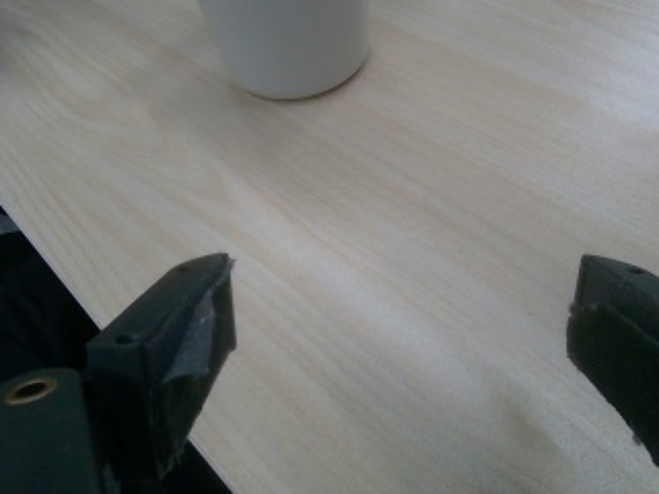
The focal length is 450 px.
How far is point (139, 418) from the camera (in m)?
0.064
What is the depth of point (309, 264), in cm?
15.4
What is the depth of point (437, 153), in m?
0.177
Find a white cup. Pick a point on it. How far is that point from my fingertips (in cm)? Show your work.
Where the fingertips would meet: pixel (394, 281), depth ≈ 11.2 cm
White cup: pixel (291, 42), depth ≈ 17.8 cm
Forward = object depth − fingertip depth = 17.8 − 11.2 = 6.6 cm
Right of the fingertips ≈ -3.6 cm
Down from the fingertips ≈ -9.0 cm
Total distance = √(forward² + right² + down²) = √(6.6² + (-3.6)² + (-9.0)²) = 11.7 cm
